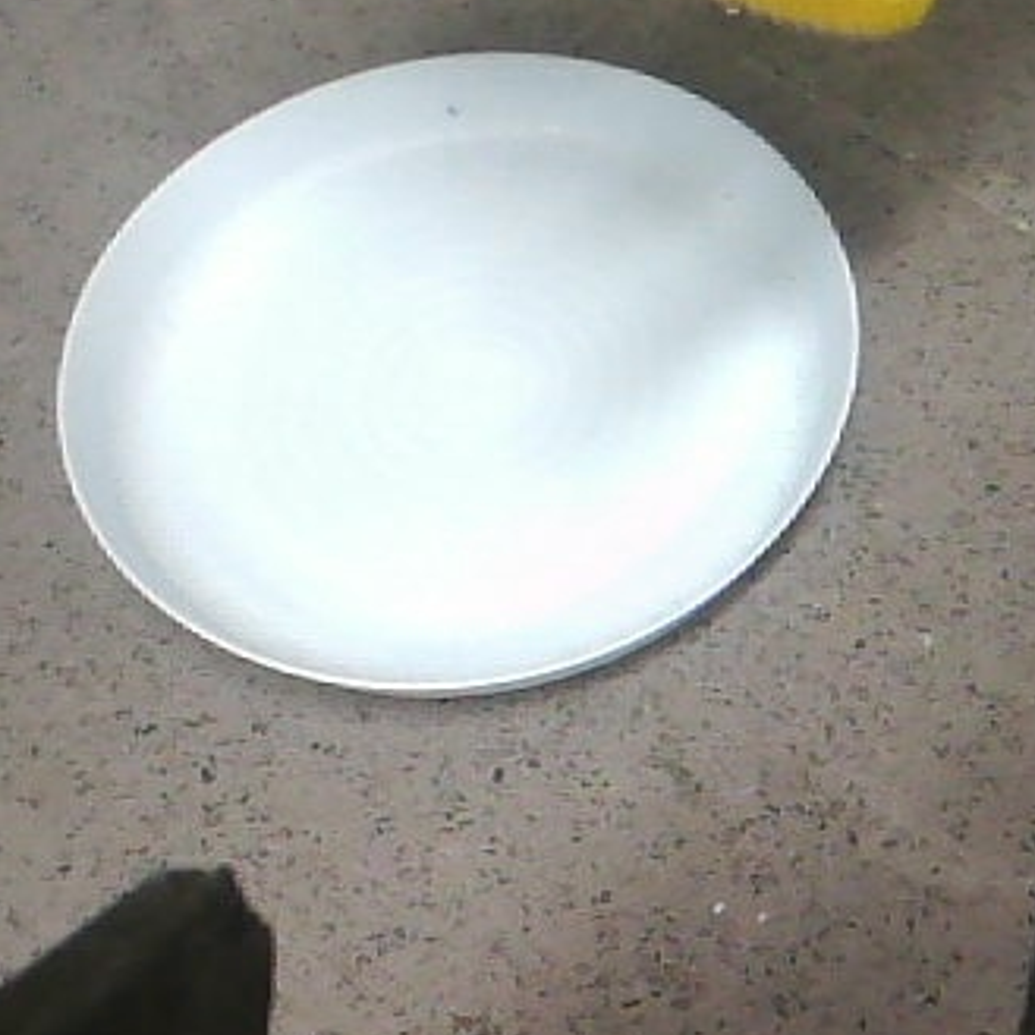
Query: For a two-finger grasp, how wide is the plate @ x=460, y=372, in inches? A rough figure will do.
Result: 7
